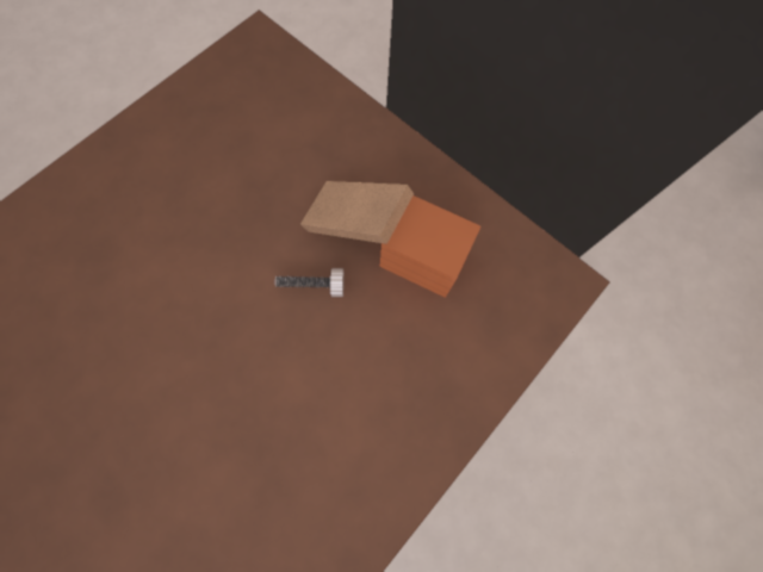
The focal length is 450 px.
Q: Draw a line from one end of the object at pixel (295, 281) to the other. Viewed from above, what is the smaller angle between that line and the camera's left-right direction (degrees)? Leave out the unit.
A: 0
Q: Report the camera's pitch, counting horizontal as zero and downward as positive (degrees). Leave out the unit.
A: 72
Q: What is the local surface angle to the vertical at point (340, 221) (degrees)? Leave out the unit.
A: 55
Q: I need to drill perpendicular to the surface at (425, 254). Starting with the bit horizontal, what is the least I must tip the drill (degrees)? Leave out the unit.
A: 90
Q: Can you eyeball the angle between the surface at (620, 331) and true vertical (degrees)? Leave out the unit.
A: 90
